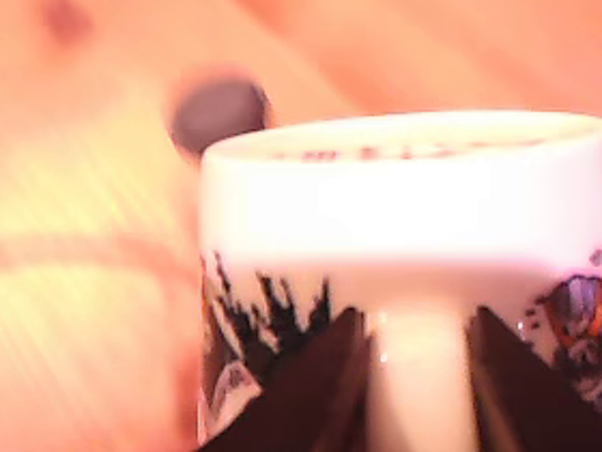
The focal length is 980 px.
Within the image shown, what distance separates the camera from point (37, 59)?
0.425m

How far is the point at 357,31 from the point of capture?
0.393 meters

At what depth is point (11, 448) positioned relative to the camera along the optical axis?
35.1 centimetres

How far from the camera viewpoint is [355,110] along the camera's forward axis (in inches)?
14.82

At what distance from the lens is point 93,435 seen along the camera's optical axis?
346 millimetres

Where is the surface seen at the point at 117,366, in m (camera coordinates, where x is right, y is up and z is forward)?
(-0.063, -0.048, 0.355)

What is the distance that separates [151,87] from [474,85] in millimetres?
132

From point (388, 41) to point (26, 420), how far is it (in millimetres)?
191

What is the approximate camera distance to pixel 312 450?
95mm

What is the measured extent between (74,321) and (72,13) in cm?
14.4

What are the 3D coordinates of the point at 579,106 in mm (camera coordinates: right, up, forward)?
(103, 44, 354)

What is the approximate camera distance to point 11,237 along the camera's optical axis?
15.30 inches

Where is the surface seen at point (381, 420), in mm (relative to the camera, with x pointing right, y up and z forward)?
(10, -24, 123)

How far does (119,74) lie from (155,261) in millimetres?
90

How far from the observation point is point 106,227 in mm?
381

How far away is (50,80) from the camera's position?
419 mm
